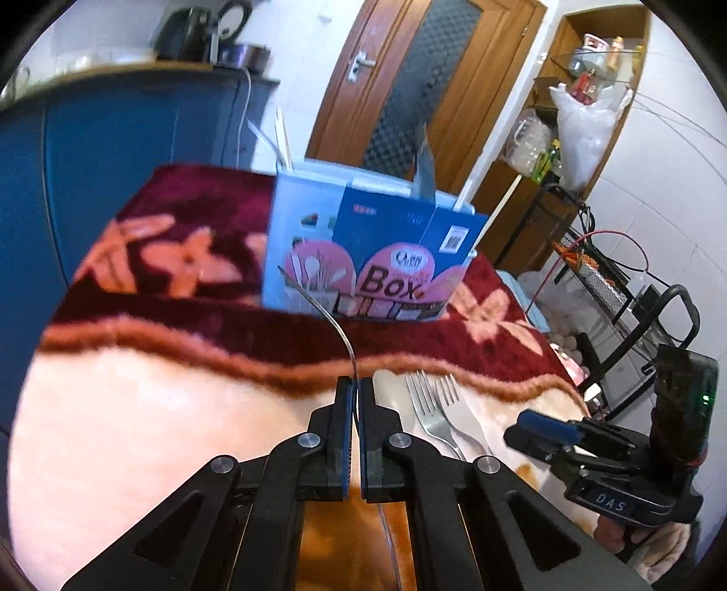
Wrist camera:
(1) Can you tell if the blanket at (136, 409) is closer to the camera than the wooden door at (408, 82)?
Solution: yes
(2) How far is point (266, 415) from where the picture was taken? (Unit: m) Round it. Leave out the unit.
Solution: 0.15
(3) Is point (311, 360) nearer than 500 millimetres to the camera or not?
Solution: yes
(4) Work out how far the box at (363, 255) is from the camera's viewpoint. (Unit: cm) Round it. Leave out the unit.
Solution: 20
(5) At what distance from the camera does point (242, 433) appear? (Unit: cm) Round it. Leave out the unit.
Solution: 14
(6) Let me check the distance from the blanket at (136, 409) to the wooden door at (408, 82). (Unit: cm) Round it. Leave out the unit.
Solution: 154
